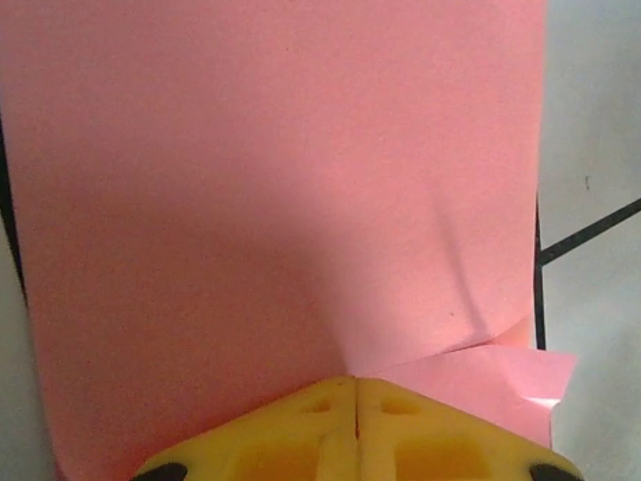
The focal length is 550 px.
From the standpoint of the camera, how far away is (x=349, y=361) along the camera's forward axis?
96 millimetres

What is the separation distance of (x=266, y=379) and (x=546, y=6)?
99 mm

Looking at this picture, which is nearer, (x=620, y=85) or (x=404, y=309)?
(x=404, y=309)

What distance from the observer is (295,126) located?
0.272 feet

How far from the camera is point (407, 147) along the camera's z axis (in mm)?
97

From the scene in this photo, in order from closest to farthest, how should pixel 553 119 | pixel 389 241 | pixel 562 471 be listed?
pixel 562 471 → pixel 389 241 → pixel 553 119

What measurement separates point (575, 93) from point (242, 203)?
93mm

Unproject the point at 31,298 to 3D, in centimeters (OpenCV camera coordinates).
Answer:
(-3.4, 0.7, 6.5)

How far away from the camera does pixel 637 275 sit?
6.37 inches

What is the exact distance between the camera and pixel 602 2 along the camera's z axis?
0.431ft

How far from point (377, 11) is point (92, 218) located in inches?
2.19

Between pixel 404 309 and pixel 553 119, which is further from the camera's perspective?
pixel 553 119

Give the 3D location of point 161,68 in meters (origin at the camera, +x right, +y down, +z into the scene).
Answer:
(-0.020, -0.022, 0.070)

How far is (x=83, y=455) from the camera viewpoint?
7.2 centimetres

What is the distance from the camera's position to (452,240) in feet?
0.353

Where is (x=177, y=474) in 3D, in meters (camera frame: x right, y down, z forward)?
(-0.016, 0.027, 0.065)

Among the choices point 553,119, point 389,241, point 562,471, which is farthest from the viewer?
point 553,119

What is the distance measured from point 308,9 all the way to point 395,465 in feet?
0.215

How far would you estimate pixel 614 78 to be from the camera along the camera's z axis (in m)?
0.139

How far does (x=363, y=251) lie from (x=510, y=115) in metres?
0.048

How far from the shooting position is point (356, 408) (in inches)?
3.14

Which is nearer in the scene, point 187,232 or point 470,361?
point 187,232

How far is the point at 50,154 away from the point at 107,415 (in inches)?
1.33
